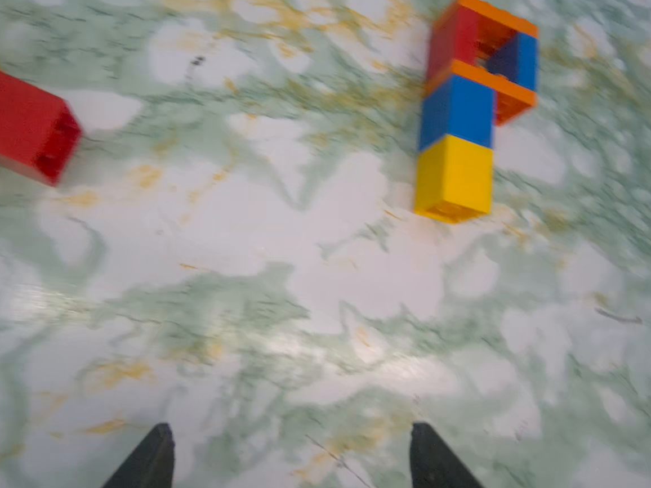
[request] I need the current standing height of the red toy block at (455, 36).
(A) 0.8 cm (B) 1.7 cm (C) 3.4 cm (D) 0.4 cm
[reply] C
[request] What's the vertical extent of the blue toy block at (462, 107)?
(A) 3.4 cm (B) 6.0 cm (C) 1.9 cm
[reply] A
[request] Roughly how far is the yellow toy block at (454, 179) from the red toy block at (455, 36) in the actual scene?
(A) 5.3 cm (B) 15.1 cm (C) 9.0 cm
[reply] C
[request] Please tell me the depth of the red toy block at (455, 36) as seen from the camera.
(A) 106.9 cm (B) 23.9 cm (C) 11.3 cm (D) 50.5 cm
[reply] B
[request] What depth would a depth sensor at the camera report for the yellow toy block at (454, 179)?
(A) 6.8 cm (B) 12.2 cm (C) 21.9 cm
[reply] C
